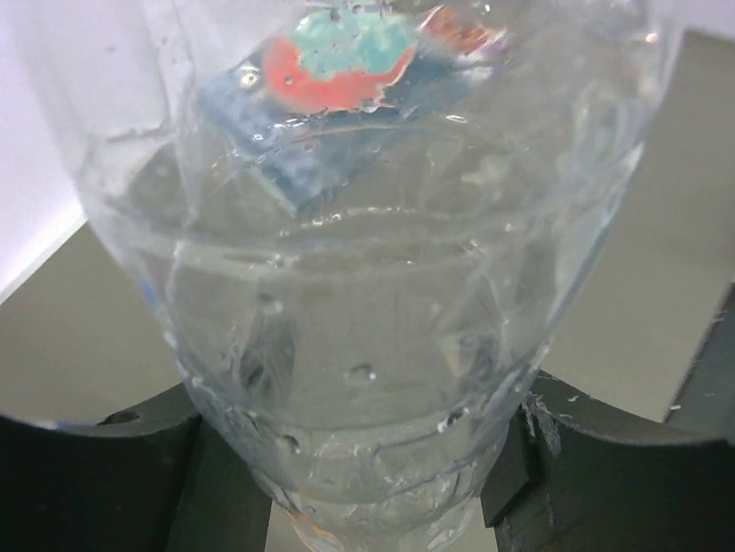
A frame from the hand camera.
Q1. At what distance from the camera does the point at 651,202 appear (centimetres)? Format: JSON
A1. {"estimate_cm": 50.3}

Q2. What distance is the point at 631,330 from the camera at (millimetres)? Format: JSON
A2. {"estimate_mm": 447}

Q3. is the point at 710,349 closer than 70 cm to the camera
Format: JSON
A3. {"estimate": true}

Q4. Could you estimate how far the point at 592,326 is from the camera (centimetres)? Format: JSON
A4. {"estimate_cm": 45.5}

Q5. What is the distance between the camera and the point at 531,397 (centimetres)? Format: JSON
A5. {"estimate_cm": 8.8}

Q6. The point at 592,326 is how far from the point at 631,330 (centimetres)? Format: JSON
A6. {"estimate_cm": 3.7}

